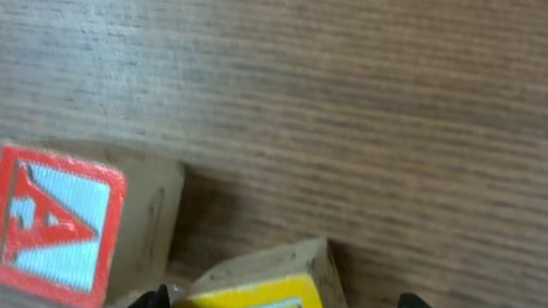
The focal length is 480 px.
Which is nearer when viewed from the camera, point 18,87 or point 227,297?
point 227,297

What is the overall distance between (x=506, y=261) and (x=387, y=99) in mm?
46

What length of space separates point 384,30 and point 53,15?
0.09 m

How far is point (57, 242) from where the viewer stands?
0.10 meters

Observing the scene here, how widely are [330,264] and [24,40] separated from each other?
10.2 centimetres

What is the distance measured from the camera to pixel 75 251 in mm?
96

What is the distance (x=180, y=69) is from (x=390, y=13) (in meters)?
0.05

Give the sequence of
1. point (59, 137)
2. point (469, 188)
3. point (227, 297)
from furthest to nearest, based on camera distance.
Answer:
point (59, 137) > point (469, 188) > point (227, 297)

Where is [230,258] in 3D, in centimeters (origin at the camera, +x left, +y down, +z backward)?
(1.1, 2.6, -12.0)

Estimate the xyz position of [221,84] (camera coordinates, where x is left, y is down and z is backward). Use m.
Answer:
(0.013, -0.018, -0.119)

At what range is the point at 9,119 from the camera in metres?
0.13

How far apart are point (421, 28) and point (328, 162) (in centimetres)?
3.8

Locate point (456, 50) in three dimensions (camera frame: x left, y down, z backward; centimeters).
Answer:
(-4.2, -2.4, -10.7)

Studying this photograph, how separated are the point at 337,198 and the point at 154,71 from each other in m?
0.06

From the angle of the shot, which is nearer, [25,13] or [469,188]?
[469,188]

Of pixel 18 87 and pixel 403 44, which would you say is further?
pixel 18 87

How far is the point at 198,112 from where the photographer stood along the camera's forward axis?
121 millimetres

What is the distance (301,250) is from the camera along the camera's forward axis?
0.11 m

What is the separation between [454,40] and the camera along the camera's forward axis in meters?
0.11

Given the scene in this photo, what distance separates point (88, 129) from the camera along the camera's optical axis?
0.13m

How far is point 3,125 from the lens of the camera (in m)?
0.13

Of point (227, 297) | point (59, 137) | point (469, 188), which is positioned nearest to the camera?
point (227, 297)

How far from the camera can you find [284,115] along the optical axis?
0.382 ft
